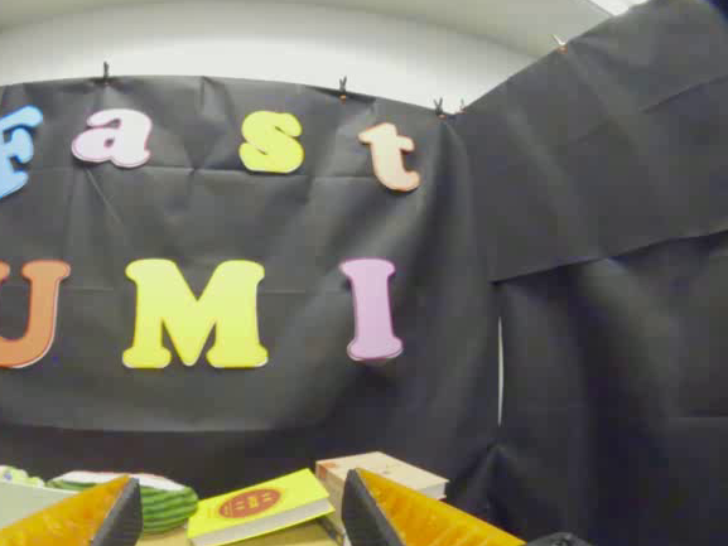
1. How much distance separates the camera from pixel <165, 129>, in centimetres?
About 103.1 centimetres.
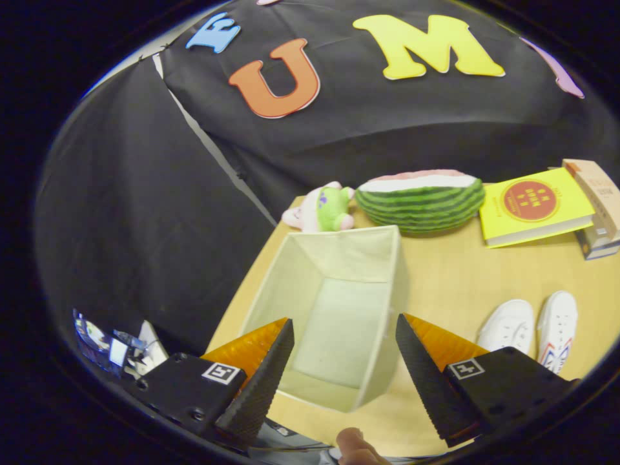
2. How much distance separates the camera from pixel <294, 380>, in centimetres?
About 27.8 centimetres.
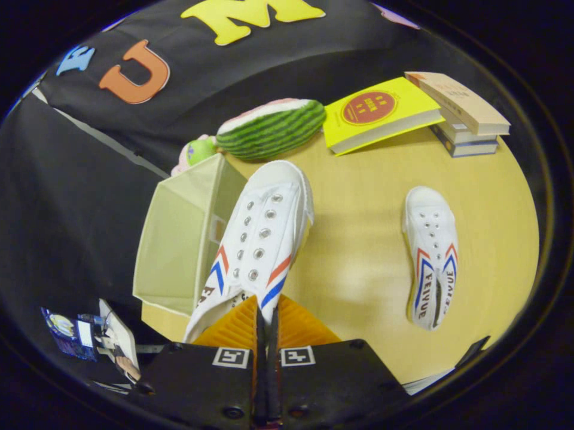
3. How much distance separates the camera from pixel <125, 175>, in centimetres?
About 69.3 centimetres.
